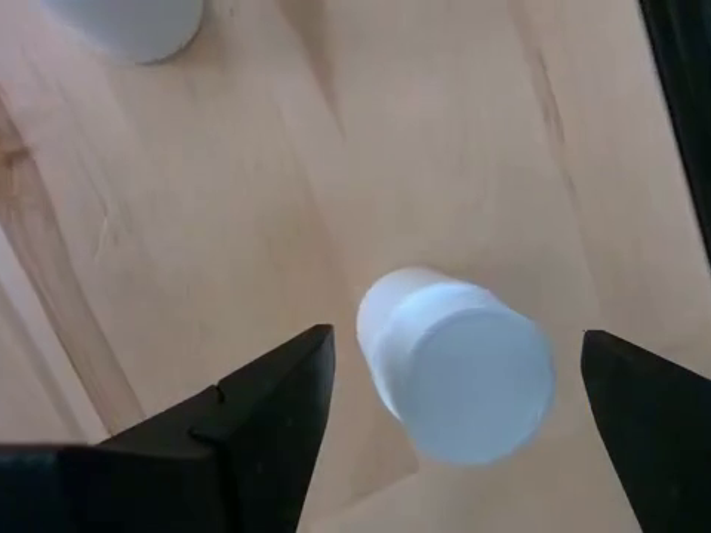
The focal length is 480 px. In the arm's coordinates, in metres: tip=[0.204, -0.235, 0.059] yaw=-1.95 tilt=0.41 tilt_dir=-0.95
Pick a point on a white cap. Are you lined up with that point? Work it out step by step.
White cap: pixel (456, 353)
Spot straight below the gripper: (466, 354)
Gap right in the image ~ -0.003 m
Gap up in the image ~ 0.001 m
Image right, in the arm's axes = (cos(yaw), sin(yaw)) = (cos(-1.95), sin(-1.95)) = (-0.370, -0.929)
Image up, in the arm's axes = (-sin(yaw), cos(yaw)) = (0.929, -0.370)
Move = gap right * image right + gap up * image up = -0.003 * (-0.370, -0.929) + 0.001 * (0.929, -0.370) = (0.002, 0.002) m
Target = tip + move = (0.204, -0.235) + (0.002, 0.002) = (0.206, -0.233) m
Length of the move = sqrt(0.002**2 + 0.002**2) = 0.003 m
Lined up (within 0.02 m)? 0.003 < 0.02, so yes
